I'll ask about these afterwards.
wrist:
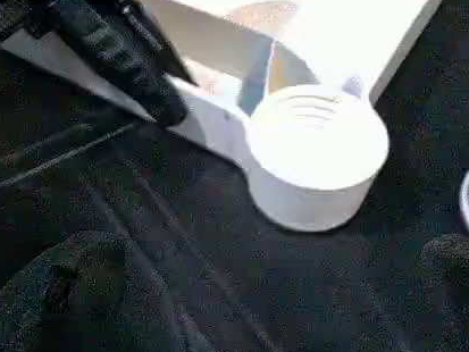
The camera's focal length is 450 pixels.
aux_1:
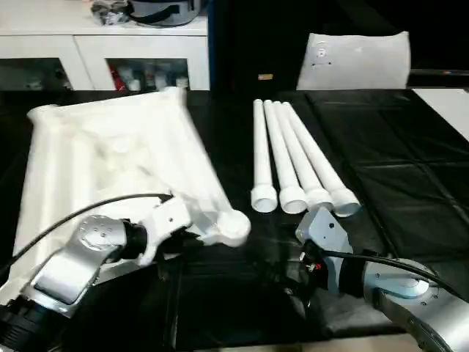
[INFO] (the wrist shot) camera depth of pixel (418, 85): 282 millimeters
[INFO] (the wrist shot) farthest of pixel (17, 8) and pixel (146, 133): pixel (146, 133)
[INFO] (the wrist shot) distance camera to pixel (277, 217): 214 millimeters
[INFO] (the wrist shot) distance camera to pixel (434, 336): 182 millimeters
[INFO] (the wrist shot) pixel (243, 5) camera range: 318 millimeters
